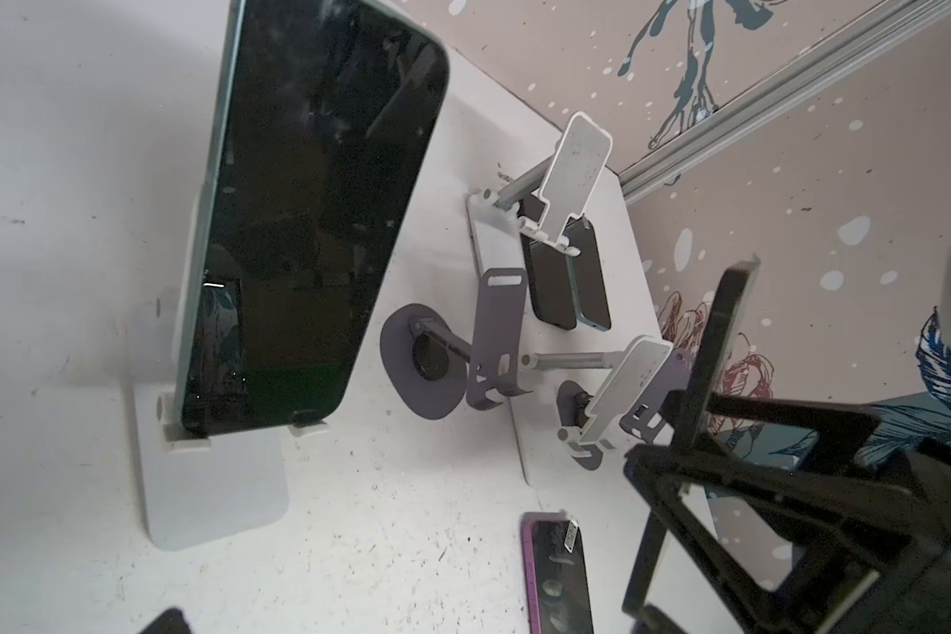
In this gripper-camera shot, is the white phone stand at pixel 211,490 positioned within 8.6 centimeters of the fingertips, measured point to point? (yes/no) No
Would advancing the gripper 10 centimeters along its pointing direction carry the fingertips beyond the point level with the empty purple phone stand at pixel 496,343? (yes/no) No
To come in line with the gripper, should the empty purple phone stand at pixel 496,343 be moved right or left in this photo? Left
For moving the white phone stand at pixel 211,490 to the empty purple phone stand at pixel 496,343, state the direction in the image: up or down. Up
